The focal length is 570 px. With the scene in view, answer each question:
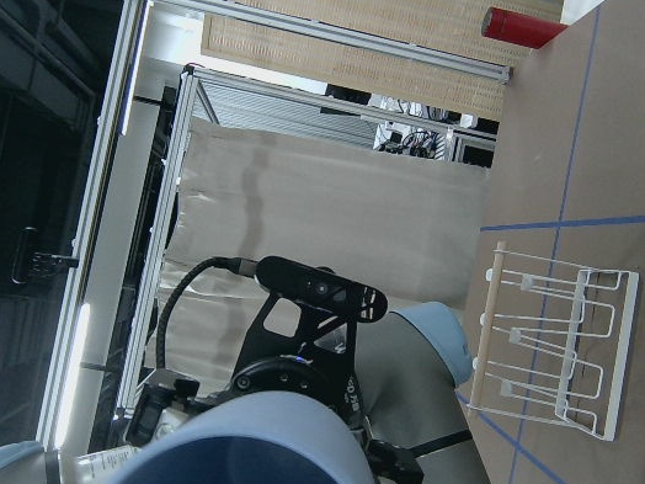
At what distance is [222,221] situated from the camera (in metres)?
1.855

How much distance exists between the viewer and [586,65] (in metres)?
1.013

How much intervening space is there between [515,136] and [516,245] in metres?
0.281

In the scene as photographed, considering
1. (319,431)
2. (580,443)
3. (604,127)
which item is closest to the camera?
(319,431)

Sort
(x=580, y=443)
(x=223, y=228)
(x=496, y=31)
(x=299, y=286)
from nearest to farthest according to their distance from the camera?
(x=299, y=286), (x=580, y=443), (x=496, y=31), (x=223, y=228)

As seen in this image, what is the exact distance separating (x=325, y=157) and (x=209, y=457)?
1733 millimetres

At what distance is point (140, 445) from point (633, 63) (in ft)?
2.928

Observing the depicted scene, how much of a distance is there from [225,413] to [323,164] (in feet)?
5.789

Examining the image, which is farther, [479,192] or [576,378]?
[479,192]

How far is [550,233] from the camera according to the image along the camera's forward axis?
3.382 feet

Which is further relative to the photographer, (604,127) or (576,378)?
(604,127)

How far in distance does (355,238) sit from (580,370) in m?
1.097

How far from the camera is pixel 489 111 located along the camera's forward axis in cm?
181.9

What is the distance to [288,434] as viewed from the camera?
15.2 cm

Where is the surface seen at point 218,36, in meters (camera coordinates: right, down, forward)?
(-0.321, -0.635, 1.760)

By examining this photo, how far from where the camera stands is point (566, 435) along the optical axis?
85.2 cm

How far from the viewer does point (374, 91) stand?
70.88 inches

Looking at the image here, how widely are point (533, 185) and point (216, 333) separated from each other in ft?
3.704

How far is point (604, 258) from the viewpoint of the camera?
84.1 cm

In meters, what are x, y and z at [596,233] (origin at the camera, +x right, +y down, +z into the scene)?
(0.427, -0.013, 0.876)

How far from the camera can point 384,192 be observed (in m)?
1.913

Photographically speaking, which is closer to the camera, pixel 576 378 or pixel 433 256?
pixel 576 378

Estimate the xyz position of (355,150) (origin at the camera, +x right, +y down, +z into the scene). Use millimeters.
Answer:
(110, -308, 1918)
